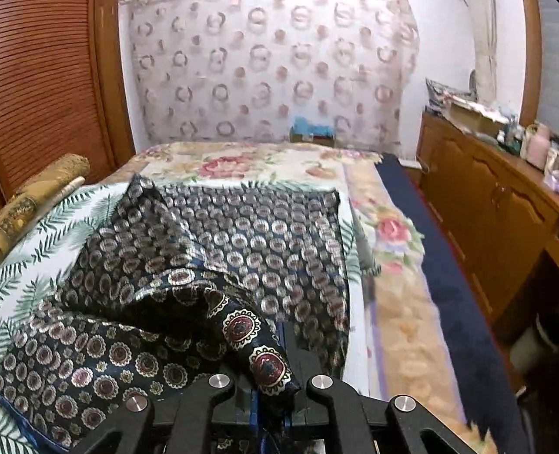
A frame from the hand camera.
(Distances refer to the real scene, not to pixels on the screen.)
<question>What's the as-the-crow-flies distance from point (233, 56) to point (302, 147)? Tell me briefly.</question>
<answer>Around 3.4 ft, point to point.</answer>
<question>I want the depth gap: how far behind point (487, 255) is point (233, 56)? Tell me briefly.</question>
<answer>Around 2.4 ft, I think.</answer>
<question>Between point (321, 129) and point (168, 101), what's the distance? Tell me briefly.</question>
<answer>Best guess: 4.3 ft.</answer>
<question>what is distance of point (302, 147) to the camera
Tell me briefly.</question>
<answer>It's about 5.0 ft away.</answer>
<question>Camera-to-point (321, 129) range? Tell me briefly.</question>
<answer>It's about 6.8 ft away.</answer>
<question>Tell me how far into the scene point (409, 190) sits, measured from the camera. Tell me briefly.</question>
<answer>Point (409, 190) sits about 3.7 ft away.</answer>
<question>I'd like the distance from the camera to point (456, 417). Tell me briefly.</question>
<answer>1.1 ft.</answer>
